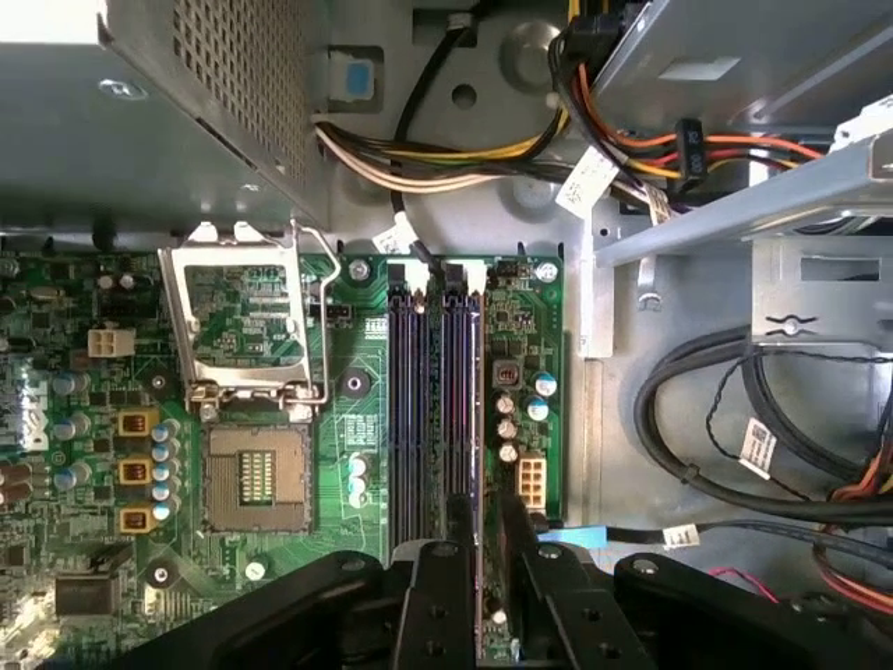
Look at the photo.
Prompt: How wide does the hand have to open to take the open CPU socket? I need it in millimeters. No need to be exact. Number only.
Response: 40

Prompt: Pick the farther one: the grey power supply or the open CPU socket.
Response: open CPU socket

